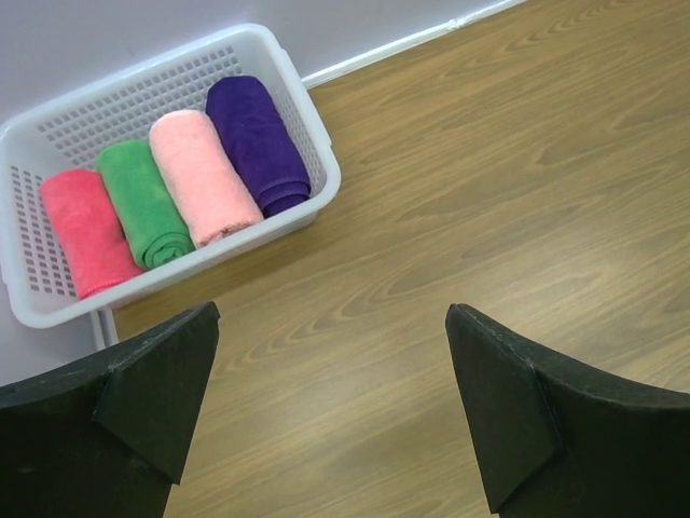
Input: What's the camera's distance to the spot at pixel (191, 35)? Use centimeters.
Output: 47.3 centimeters.
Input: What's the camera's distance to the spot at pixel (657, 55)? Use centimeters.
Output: 54.8 centimeters.
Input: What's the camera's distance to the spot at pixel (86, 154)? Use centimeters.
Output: 53.1 centimeters.
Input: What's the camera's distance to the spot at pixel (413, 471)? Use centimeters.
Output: 42.1 centimeters.
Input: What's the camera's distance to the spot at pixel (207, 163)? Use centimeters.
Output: 46.3 centimeters.
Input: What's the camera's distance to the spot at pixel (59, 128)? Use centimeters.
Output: 49.2 centimeters.
